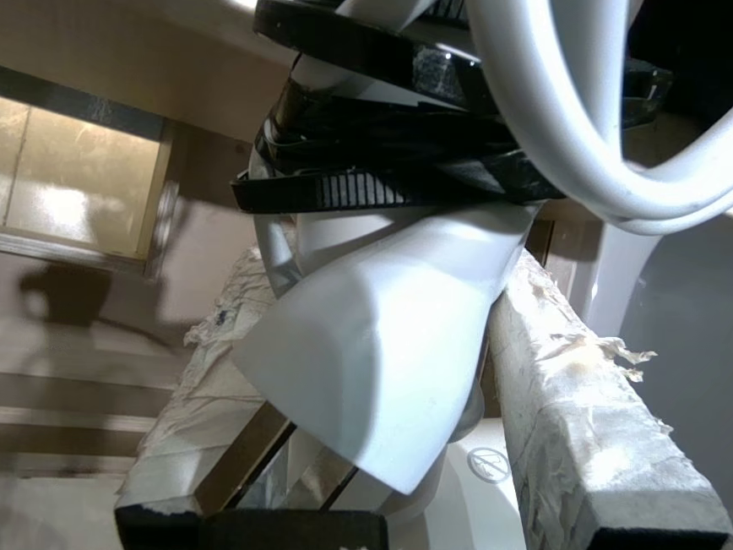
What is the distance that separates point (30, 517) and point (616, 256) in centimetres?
100.6

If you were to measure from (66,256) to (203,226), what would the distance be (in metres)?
0.193

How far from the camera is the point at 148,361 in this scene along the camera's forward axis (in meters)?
0.730

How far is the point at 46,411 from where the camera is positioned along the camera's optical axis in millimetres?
598

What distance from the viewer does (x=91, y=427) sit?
1.971ft

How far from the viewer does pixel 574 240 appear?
61.7 cm

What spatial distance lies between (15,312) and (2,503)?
1.488ft

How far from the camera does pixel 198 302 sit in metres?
0.755

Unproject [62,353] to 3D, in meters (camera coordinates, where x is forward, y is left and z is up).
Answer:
(0.679, 0.389, -0.100)

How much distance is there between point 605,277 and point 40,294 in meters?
0.668

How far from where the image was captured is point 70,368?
0.685 metres

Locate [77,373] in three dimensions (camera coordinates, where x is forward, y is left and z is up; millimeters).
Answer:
(690, 375, -128)

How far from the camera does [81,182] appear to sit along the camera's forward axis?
0.903 m

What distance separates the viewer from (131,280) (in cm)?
71.0

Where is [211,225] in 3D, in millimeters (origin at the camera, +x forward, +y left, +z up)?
(752, 215, 68)

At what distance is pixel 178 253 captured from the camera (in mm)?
735
